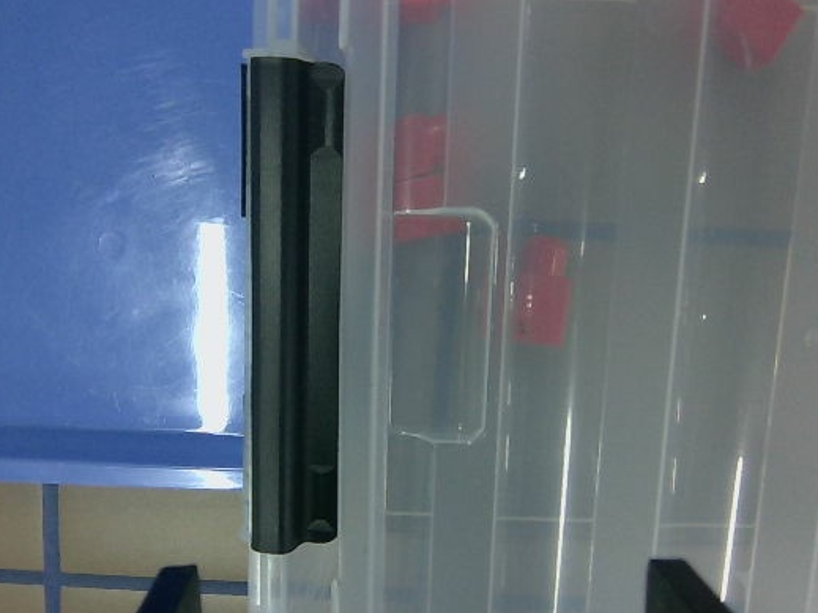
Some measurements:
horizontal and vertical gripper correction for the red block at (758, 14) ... 19.5 cm to the right; 19.0 cm up
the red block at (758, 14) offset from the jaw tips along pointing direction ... 24.8 cm
